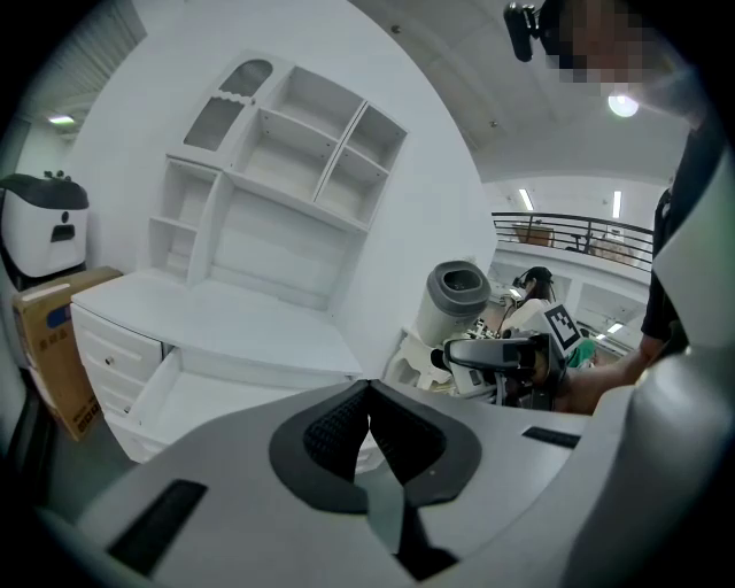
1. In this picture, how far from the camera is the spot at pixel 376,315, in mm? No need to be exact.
1303 mm.
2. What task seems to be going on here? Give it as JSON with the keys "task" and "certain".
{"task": "a person seems to be using hand-held grippers near a white desk with an open drawer, but the exact task isn't clear", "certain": false}
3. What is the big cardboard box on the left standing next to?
The white desk with drawers
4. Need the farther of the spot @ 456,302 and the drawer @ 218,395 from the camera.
The drawer.
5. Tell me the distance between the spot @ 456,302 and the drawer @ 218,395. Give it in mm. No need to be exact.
602 mm.
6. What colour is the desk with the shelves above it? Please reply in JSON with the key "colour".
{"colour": "white"}
